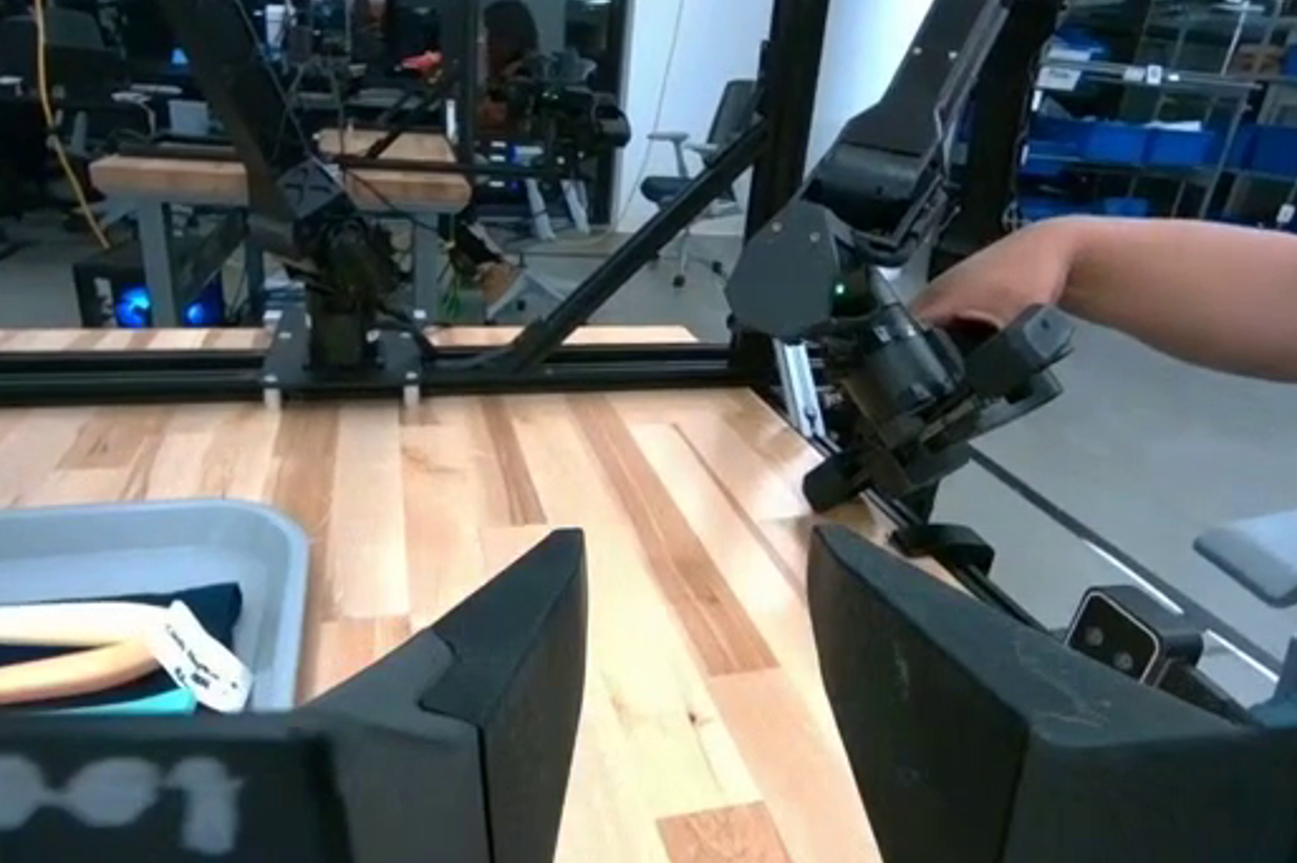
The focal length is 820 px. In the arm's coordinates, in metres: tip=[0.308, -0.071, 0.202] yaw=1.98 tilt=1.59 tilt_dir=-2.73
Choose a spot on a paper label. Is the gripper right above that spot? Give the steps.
Paper label: pixel (203, 664)
Where the gripper would land: below the image
Gap right in the image ≈ -0.180 m
Gap up in the image ≈ 0.195 m
Image right, in the arm's axes = (cos(yaw), sin(yaw)) = (cos(1.98), sin(1.98)) = (-0.398, 0.917)
Image up, in the arm's axes = (-sin(yaw), cos(yaw)) = (-0.917, -0.398)
Move = gap right · image right + gap up · image up = -0.180 · (-0.398, 0.917) + 0.195 · (-0.917, -0.398) = (-0.107, -0.243) m
Target = tip + move = (0.308, -0.071) + (-0.107, -0.243) = (0.201, -0.314) m
Length of the move = √((-0.107)² + (-0.243)²) = 0.266 m
Lined up (within 0.02 m)? 0.266 ≥ 0.02, so no
